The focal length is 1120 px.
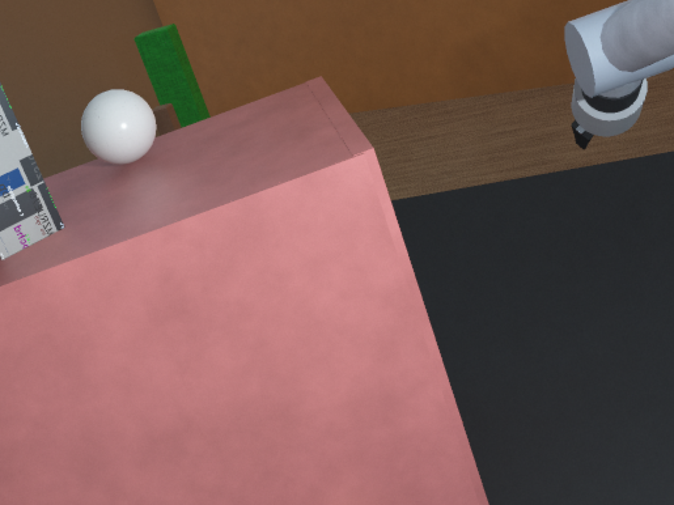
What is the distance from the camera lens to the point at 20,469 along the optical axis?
84.7 centimetres

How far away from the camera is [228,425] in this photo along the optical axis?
2.825ft

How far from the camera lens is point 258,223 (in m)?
0.810

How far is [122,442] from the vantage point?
0.853m

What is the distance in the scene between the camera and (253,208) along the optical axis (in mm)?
806

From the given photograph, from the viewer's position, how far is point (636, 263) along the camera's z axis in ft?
4.374

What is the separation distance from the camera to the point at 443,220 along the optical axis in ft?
5.402

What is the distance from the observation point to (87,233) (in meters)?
0.847

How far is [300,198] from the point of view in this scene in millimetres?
809
